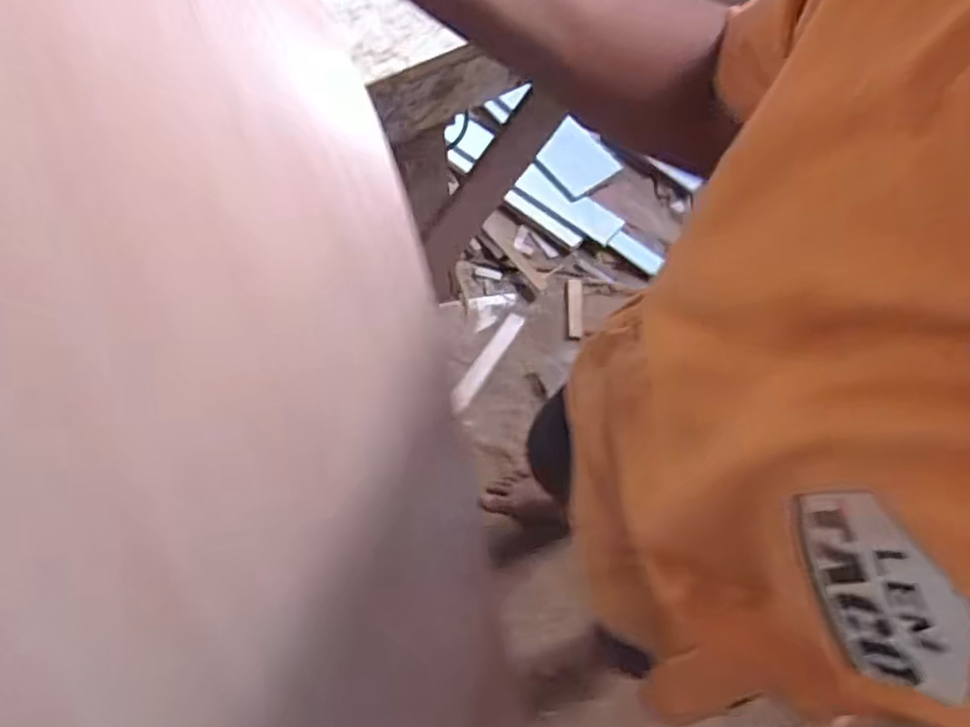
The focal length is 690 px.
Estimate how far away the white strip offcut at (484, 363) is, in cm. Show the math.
Edge pixels: (518, 314), (454, 409)
True size ≈ 25.3 cm
Size in pixels = √((518 - 454)² + (409 - 314)²) = 115 px
Distance from the camera = focal length × true size / size in pixels = 690 × 25.3 / 115 = 151.8 cm
